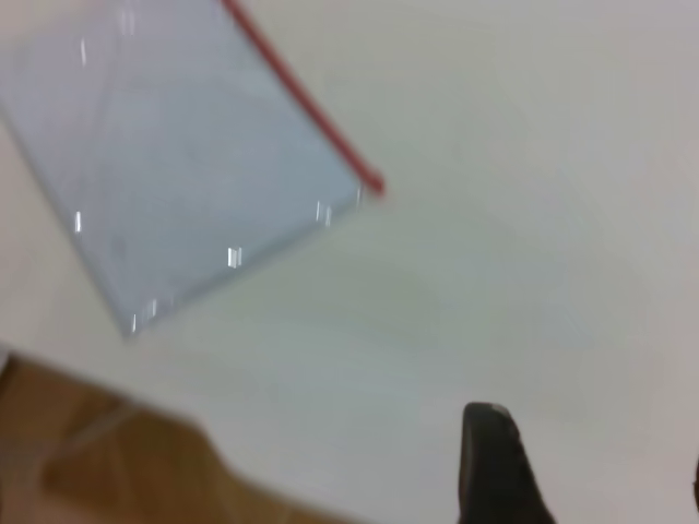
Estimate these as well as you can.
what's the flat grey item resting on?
a white tabletop
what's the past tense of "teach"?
taught
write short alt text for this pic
A blurry view of a flat, shiny grey item with a coloured edge on a pale tabletop, with a dark gripper tip at the bottom.
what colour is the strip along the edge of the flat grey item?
The strip is red.
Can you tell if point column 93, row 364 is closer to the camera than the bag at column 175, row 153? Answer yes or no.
yes
